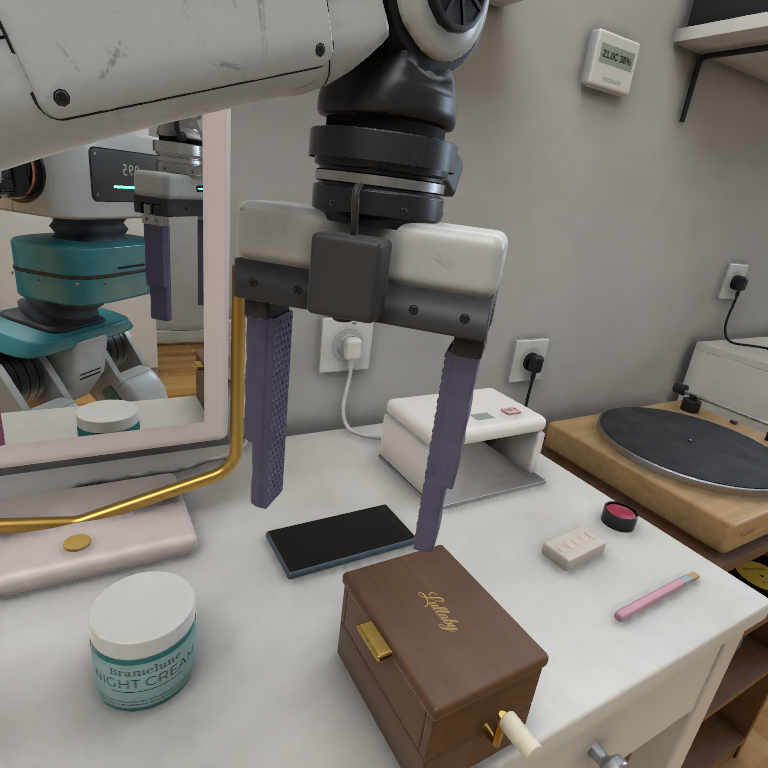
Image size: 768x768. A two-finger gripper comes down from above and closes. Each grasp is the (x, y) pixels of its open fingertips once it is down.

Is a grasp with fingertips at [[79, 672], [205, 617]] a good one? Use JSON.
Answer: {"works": true}

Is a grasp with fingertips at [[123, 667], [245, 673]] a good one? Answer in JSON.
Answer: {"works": false, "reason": "finger_hits_object"}

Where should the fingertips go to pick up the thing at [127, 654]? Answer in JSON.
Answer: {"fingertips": [[73, 655], [210, 622]]}

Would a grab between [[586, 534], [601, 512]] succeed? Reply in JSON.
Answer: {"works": false, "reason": "finger_hits_object"}

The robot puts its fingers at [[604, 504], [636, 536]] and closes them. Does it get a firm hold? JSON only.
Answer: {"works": true}

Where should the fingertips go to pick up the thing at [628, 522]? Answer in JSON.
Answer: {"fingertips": [[593, 510], [644, 529]]}

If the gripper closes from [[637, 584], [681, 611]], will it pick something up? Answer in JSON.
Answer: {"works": true}

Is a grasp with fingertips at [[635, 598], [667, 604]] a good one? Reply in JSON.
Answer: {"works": false, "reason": "slips"}

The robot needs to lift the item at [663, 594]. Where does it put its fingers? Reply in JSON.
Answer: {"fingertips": [[645, 587], [673, 607]]}

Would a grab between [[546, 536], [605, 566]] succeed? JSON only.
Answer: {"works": true}

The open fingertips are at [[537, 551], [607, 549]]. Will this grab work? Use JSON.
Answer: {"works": true}

